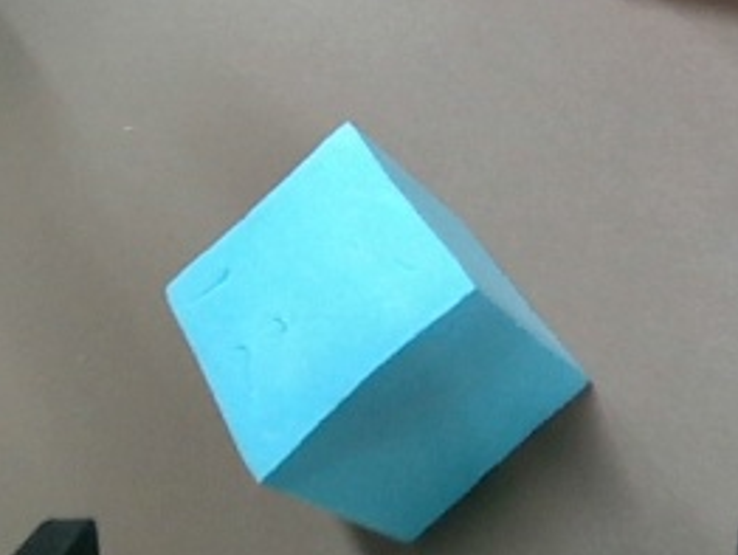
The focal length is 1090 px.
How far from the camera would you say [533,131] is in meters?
0.302

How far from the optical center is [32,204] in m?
0.414

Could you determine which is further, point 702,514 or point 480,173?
point 480,173

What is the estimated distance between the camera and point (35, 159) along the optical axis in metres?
0.426

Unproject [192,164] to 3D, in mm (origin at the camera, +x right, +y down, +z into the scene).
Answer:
(-58, -39, 375)

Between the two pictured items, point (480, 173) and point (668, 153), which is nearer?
point (668, 153)

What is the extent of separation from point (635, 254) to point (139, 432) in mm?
157

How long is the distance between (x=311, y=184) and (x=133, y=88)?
0.184 metres

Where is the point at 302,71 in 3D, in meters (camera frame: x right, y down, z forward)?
(-0.022, -0.069, 0.365)

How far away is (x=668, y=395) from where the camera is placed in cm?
25.0

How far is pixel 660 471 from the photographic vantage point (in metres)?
0.244

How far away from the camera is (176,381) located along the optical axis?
338mm

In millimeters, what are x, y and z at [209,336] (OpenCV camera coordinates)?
(-34, 12, 247)

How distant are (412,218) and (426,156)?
0.093 m

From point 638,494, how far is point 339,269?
8.4 cm

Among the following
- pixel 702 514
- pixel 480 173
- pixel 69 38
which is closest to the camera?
pixel 702 514

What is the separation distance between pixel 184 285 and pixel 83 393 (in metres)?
0.113

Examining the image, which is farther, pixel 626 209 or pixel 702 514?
pixel 626 209

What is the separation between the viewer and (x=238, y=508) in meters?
0.306

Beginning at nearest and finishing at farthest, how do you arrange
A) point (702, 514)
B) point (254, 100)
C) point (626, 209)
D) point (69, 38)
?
point (702, 514), point (626, 209), point (254, 100), point (69, 38)

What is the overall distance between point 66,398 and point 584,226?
0.580 feet

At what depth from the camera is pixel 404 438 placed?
0.786 feet

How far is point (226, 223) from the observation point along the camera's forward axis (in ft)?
1.161
